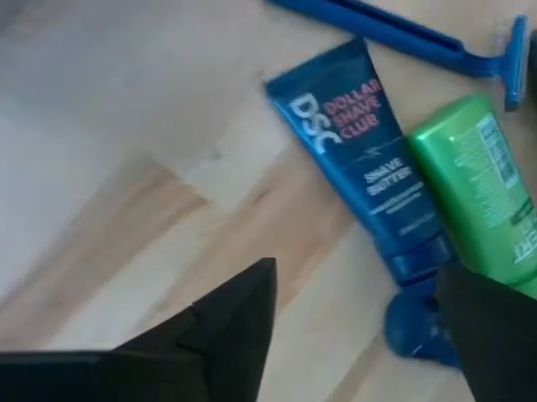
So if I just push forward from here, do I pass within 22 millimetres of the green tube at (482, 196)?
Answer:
nope
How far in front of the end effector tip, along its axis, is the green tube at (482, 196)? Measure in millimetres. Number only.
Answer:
47
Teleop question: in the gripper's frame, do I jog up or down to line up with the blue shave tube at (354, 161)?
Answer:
up
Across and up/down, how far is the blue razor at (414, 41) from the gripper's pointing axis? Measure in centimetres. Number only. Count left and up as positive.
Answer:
[-2.8, 6.9]
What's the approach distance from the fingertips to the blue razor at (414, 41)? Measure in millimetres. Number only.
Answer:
74
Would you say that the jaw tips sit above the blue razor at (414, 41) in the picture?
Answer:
nope
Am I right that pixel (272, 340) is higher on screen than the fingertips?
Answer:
nope
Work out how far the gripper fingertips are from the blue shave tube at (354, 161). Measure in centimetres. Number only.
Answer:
5.1
